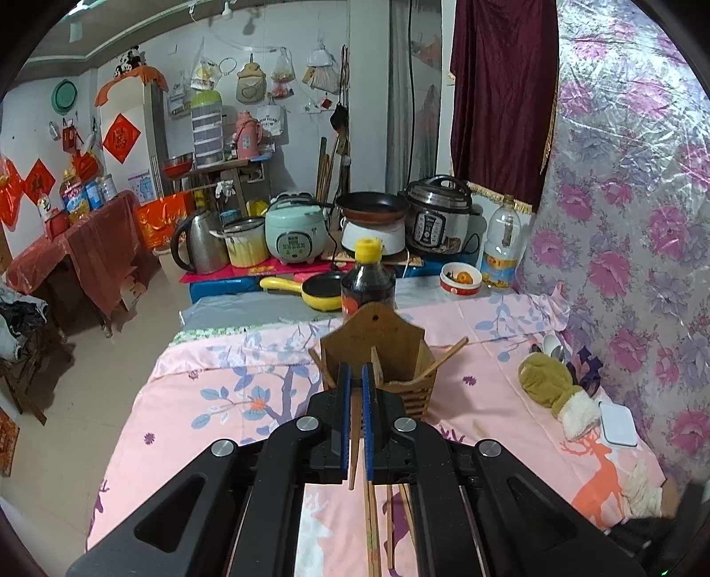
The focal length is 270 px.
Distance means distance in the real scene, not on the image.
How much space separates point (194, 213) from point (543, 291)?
1.188 m

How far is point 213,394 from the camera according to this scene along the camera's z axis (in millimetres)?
443

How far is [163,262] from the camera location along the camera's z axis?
1588 millimetres

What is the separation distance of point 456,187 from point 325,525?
1.037 metres

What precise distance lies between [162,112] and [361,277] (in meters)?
2.542

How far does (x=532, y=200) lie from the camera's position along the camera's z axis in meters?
0.590

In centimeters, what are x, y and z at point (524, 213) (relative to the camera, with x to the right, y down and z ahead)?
(46.1, -24.4, 61.7)

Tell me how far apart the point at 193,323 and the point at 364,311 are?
1.853 feet

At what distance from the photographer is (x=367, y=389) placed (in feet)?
0.360

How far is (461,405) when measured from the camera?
42.2cm

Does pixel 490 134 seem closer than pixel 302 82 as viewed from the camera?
Yes

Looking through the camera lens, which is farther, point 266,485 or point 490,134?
point 490,134

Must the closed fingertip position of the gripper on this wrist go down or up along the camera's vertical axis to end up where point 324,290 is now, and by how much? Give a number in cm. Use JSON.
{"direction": "up", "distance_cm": 6.6}

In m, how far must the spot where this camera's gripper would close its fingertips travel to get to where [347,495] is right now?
0.281

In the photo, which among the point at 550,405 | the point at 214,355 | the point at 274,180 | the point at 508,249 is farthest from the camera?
the point at 274,180

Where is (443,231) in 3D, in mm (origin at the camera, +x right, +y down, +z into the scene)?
(300, -242, 883)

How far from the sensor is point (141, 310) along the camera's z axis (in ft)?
4.818

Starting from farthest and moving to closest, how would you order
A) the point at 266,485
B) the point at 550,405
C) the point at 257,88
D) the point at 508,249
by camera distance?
the point at 257,88 → the point at 508,249 → the point at 550,405 → the point at 266,485

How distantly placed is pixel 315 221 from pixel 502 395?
72.8 cm

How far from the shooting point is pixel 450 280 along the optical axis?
27.33 inches

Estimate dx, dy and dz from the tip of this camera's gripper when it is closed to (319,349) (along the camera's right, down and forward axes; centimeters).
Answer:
(-7.7, 6.3, 42.5)

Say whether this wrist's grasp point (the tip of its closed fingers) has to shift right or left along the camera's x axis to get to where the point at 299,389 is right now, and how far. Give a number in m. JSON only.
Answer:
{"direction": "left", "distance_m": 0.101}

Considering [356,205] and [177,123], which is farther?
[177,123]

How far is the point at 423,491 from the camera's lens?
5.3 centimetres

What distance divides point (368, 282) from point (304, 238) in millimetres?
557

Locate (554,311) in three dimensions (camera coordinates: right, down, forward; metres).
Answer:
(0.556, 0.025, 0.620)

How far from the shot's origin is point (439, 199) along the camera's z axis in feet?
2.840
